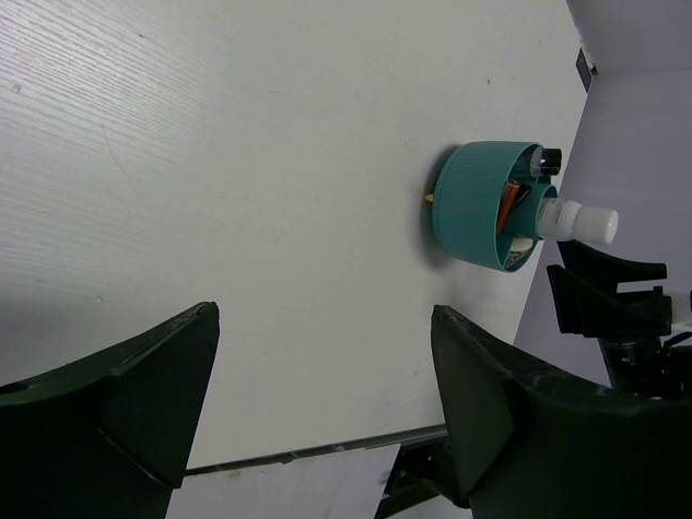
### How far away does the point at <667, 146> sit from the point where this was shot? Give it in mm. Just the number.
794

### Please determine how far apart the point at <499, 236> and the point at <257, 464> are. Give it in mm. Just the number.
358

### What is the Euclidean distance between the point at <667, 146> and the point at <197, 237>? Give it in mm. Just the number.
873

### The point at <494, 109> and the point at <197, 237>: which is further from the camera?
point at <494, 109>

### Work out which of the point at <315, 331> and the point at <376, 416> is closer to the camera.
point at <315, 331>

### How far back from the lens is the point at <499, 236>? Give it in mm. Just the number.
501

